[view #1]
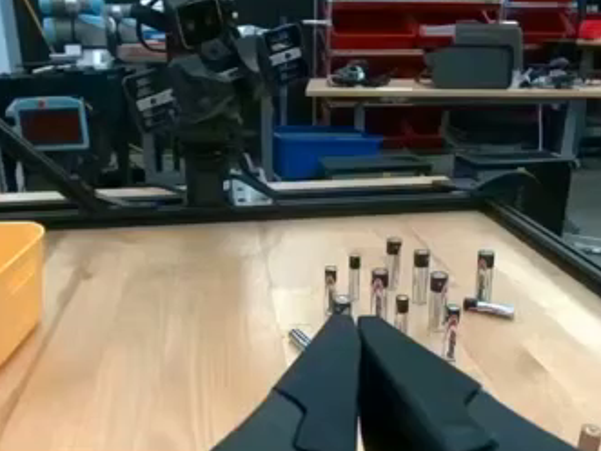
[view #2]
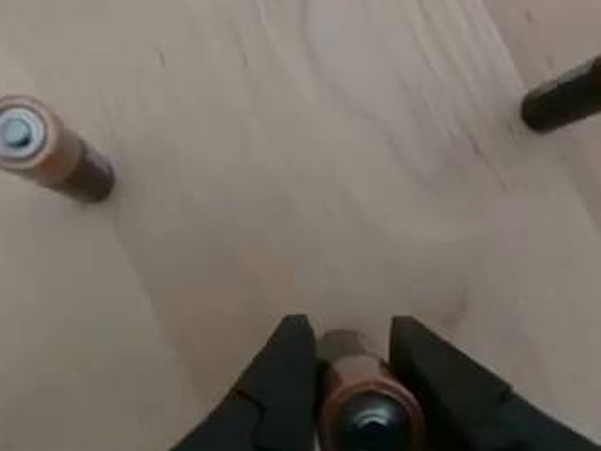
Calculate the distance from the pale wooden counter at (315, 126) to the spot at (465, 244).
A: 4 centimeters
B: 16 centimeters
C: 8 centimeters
A
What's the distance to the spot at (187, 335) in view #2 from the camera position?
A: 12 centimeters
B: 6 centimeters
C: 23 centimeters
A
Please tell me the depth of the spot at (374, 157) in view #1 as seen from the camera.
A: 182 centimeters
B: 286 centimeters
B
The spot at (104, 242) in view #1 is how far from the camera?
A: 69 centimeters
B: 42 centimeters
A
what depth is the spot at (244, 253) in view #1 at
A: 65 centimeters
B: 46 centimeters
A
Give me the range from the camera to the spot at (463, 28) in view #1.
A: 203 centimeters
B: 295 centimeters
B
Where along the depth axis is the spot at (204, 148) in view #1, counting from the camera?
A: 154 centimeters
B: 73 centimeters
B
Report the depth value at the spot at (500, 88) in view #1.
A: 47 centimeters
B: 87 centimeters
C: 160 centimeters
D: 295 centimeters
D
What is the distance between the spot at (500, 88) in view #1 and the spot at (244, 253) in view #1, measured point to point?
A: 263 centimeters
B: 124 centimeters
A
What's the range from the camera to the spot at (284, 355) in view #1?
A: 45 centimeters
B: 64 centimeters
A
